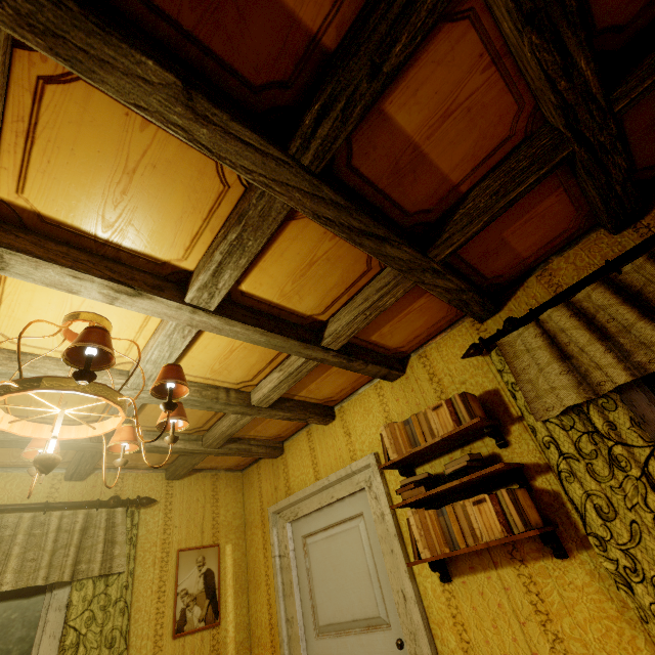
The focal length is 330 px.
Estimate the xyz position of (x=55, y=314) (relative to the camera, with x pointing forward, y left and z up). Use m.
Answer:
(1.59, 1.32, 0.06)

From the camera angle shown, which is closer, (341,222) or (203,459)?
(341,222)

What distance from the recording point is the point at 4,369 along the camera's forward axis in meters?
1.65

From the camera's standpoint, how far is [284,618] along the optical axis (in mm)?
2812

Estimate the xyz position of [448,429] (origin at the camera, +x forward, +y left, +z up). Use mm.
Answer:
(1976, -732, -614)

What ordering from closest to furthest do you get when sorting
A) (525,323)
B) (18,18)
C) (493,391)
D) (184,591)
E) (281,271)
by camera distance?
(18,18) < (281,271) < (525,323) < (493,391) < (184,591)

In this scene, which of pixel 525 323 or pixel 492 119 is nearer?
pixel 492 119

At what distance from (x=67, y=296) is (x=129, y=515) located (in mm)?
2366

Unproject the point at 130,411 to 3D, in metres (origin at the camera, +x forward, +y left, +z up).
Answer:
(2.22, 1.33, -0.57)

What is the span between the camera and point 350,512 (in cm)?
270

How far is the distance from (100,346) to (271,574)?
3.04 meters

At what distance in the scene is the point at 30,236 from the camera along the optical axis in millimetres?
1241

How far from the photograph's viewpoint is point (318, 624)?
2.63 m

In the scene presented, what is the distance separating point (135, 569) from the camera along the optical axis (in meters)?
2.85

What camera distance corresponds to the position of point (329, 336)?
203cm

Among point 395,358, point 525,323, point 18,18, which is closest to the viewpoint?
point 18,18

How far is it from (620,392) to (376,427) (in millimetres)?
1574

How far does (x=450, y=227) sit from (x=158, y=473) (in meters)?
3.58

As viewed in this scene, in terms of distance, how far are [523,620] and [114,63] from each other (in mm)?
2782

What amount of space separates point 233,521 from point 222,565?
405 millimetres

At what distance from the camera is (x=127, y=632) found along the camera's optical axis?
2533mm

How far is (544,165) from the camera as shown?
1.38 meters

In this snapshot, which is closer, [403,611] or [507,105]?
[507,105]
